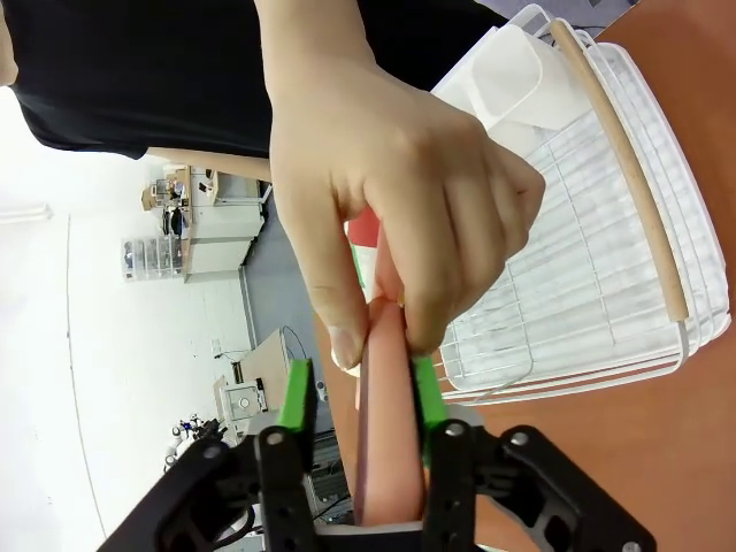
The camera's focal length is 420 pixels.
Behind point (408, 383), at a greater camera distance, sits point (74, 488), by 366.5 cm.
Along the camera's viewing axis, the handle seen at (385, 449) is 10.9 cm out.
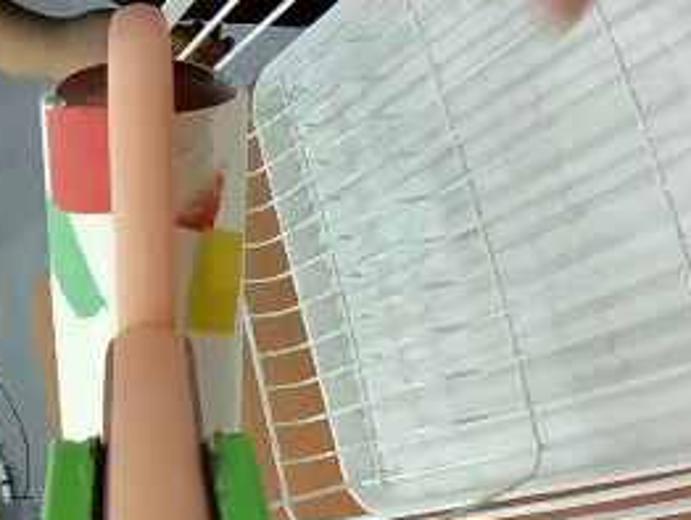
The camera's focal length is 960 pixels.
Behind point (476, 273), at a greater camera distance, sits point (354, 439), by 9.9 cm.
Along the camera's viewing axis, the pink handle seen at (143, 281) is 17.0 cm out.
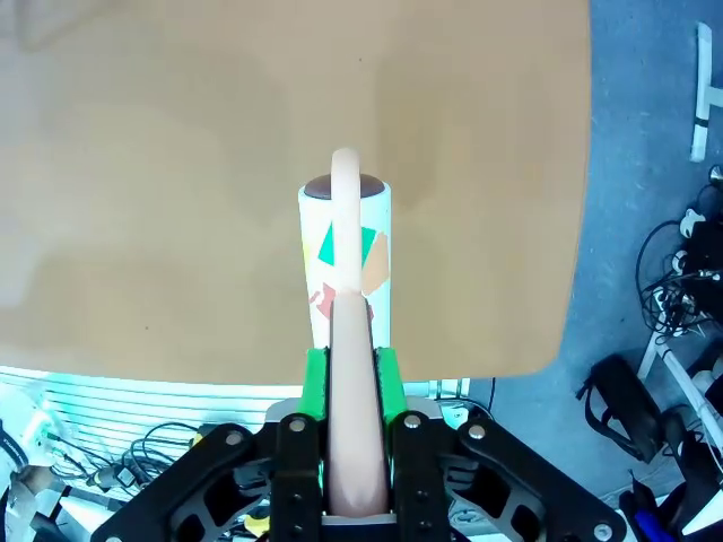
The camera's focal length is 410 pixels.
Behind the roller seen at (345, 254), at a greater camera distance, sits point (136, 281), by 23.1 cm.
Along the camera's viewing axis, point (311, 518) is 7.9 cm out.
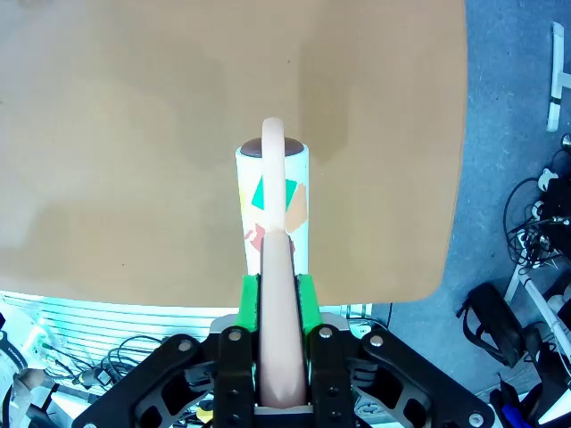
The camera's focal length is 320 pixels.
Along the camera's viewing axis, point (353, 351) is 10.4 cm out.
